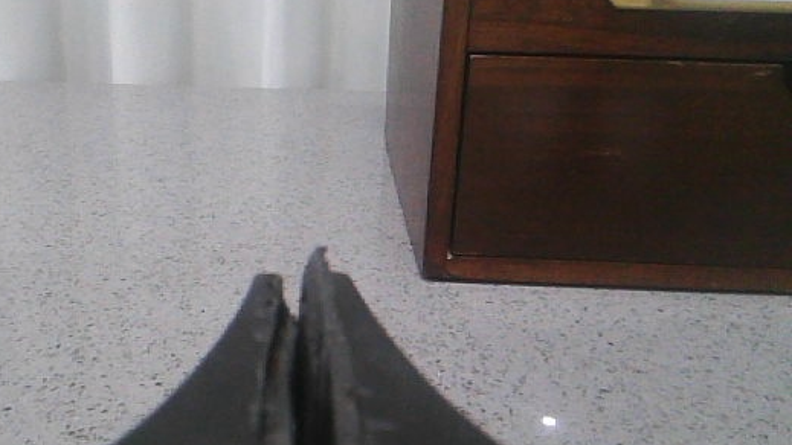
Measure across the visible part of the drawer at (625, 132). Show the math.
True span: about 9.8 cm
Edge pixels: (620, 261), (628, 60)
Apparent span = sqrt((628 - 620)^2 + (261 - 60)^2) = 201 px
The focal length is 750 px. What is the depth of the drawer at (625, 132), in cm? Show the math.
Distance from the camera = focal length * true span / apparent span = 750 * 9.8 / 201 = 36.6 cm
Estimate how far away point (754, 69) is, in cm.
33.5
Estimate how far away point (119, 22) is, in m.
0.774
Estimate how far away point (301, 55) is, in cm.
78.3
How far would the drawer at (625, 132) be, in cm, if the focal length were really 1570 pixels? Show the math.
Distance from the camera = focal length * true span / apparent span = 1570 * 9.8 / 201 = 76.5 cm
